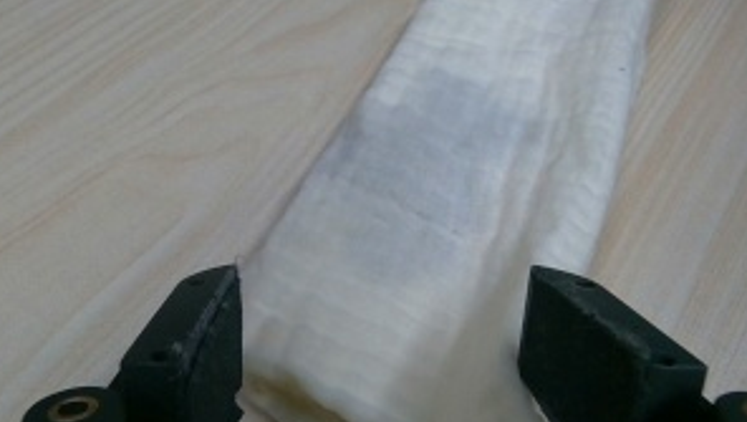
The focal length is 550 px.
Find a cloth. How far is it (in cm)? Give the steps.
Location: (432, 259)
Opposite edges: (292, 196), (592, 257)
Span in pixels = √((592 − 292)² + (257 − 196)²) = 306 px
True span ≈ 7.9 cm
Depth = focal length × true span ÷ span in pixels = 550 × 7.9 ÷ 306 = 14.2 cm
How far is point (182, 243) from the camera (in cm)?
14.8
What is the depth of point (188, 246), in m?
0.15
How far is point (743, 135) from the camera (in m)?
0.18
